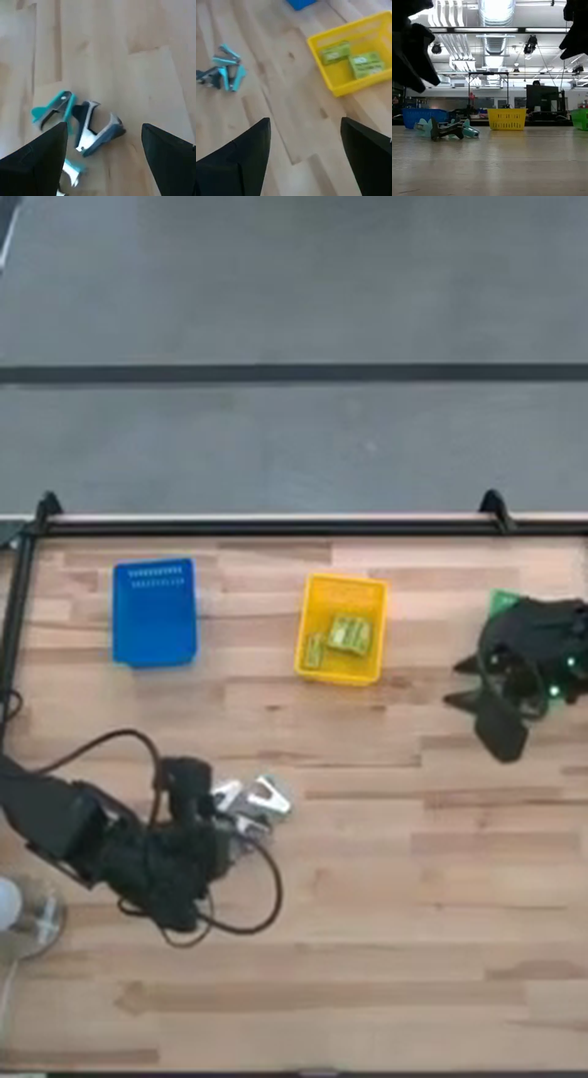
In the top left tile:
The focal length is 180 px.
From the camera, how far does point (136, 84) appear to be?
202mm

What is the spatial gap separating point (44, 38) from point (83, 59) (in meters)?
0.081

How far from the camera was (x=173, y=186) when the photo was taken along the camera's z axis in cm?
7.5

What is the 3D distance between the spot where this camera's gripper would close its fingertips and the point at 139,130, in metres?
0.087

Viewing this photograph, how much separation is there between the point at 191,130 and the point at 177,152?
0.382 ft

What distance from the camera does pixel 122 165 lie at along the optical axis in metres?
0.180

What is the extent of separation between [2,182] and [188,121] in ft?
0.571

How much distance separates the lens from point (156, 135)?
8.8 centimetres

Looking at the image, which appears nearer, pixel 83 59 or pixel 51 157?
pixel 51 157

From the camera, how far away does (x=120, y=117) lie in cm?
19.5

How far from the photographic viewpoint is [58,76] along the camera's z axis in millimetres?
234

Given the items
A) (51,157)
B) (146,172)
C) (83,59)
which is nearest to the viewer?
(51,157)

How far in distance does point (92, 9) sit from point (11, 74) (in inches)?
6.10

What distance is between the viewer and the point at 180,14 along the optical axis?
22.1 cm

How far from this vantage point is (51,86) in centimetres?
23.2

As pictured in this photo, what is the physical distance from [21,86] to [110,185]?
6.93 inches

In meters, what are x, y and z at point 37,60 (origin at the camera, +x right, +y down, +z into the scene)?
(-0.088, -0.055, 0.254)

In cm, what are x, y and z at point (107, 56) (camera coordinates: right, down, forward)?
(1.2, -5.2, 22.3)

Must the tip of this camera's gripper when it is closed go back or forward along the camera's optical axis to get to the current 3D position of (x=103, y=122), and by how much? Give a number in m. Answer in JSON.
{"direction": "forward", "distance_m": 0.088}

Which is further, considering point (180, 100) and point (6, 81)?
point (6, 81)

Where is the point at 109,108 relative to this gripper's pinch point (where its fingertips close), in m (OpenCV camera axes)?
(0.008, -0.009, 0.091)

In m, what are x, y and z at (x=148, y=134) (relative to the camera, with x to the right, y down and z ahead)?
(0.027, 0.020, 0.096)

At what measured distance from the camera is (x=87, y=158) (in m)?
0.192

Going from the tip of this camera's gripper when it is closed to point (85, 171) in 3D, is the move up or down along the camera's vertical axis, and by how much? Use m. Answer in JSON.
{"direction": "down", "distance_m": 0.059}

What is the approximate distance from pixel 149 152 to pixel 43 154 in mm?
56

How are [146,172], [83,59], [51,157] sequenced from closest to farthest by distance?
[51,157], [146,172], [83,59]
